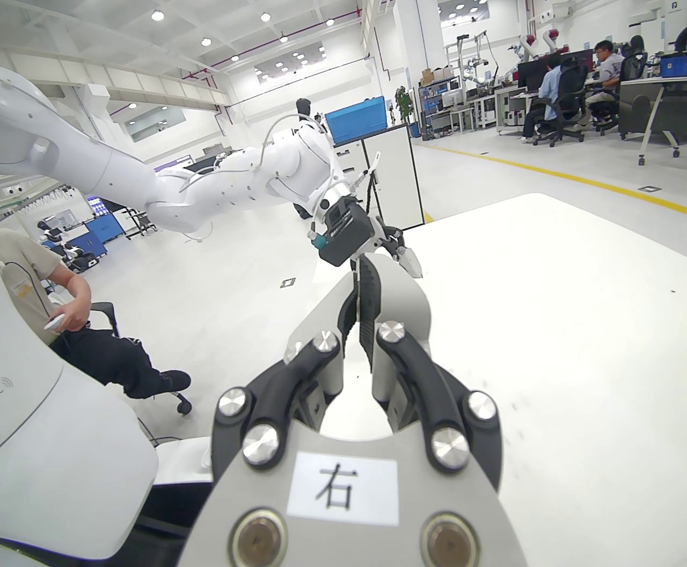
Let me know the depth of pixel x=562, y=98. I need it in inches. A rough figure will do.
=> Somewhere near 123 in.
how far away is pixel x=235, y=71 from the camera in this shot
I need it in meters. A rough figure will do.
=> Somewhere near 5.65 m.
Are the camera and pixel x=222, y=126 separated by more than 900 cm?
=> no
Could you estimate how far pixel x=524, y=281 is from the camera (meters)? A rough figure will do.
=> I'd estimate 0.38 m.
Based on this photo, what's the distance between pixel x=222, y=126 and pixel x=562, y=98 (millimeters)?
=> It comes to 6473 mm.
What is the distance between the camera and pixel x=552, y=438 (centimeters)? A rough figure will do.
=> Maybe 21 cm.
